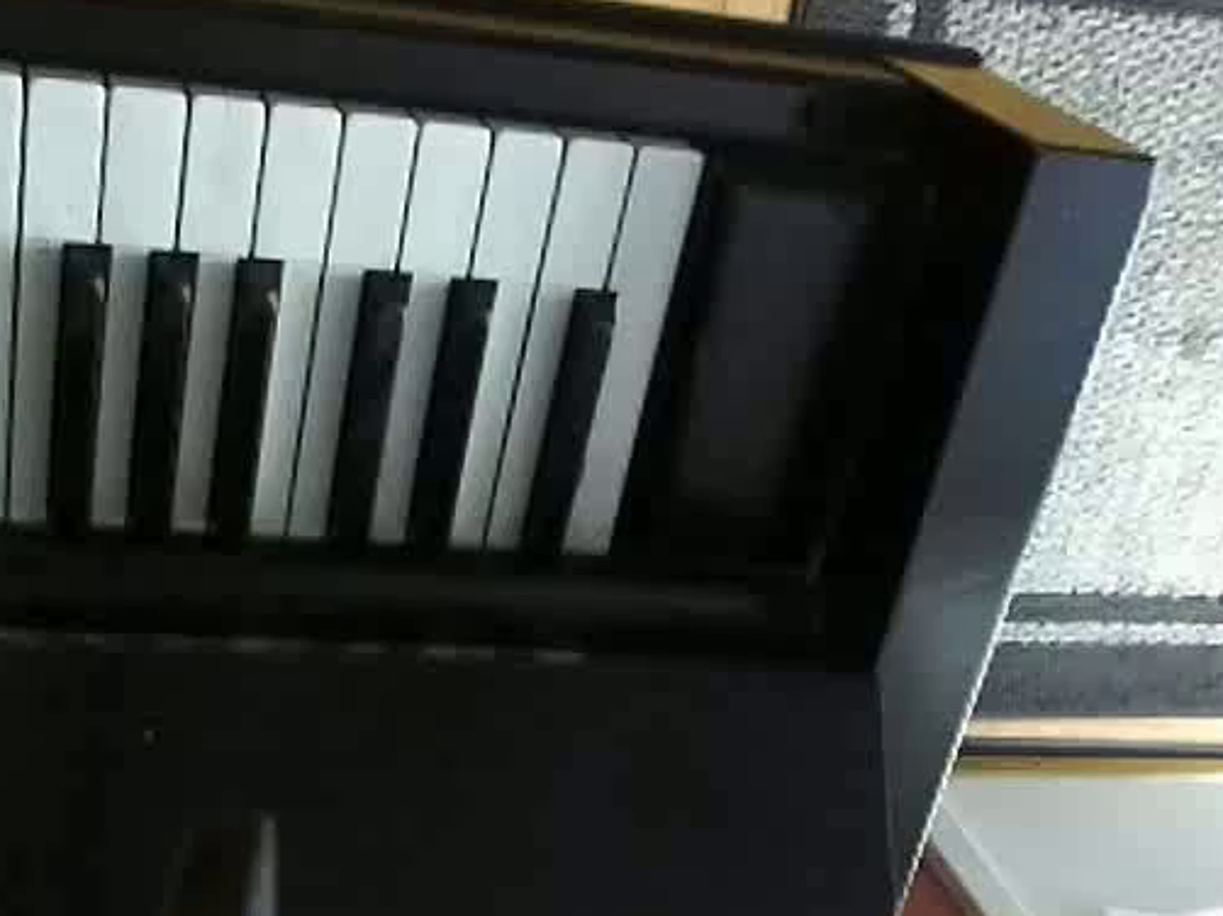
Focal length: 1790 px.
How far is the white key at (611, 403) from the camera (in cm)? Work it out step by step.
Physical size ≈ 13.9 cm
Edge pixels: (577, 551), (672, 148)
Size in the image = √((672 − 577)² + (551 − 148)²) = 414 px
Depth = focal length × physical size / size in the image = 1790 × 13.9 / 414 = 60.1 cm
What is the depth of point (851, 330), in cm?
59.5
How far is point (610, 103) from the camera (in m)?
0.553
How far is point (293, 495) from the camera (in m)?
0.603
